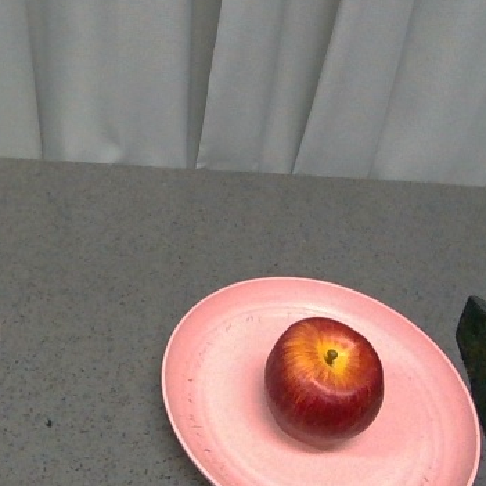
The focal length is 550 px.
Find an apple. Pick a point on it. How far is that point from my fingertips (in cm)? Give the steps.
Where the fingertips would meet: at (228, 312), depth ≈ 10.2 cm
Apple: at (324, 377), depth ≈ 34.9 cm
Ahead = object depth − fingertip depth = 34.9 − 10.2 = 24.7 cm
Right of the fingertips ≈ 8.6 cm
Down from the fingertips ≈ 8.6 cm
Total distance = √(ahead² + right² + down²) = √(24.7² + 8.6² + 8.6²) = 27.5 cm
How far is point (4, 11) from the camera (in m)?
0.60
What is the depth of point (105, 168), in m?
0.70
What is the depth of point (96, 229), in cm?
58.8
